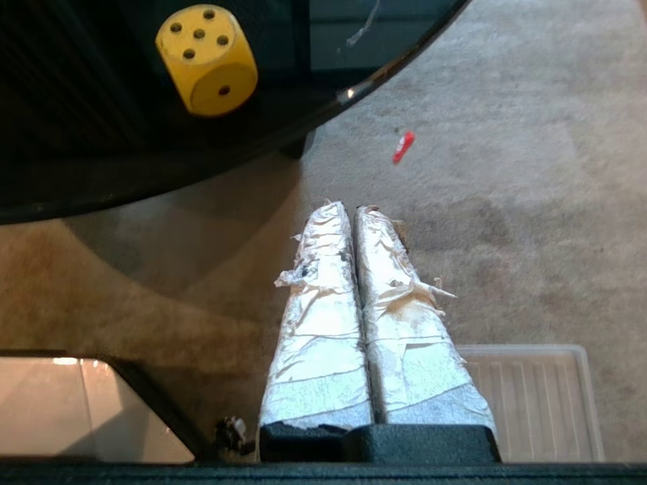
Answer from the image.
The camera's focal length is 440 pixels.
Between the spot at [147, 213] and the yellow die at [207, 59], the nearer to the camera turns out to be the yellow die at [207, 59].
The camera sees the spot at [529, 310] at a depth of 0.702 meters.
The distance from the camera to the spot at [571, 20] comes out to 0.879 meters.
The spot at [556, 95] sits 0.824 meters from the camera.
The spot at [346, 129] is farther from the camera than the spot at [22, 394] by 0.376 meters.
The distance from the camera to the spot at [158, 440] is 0.418 meters.
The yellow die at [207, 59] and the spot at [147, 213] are 0.548 meters apart.
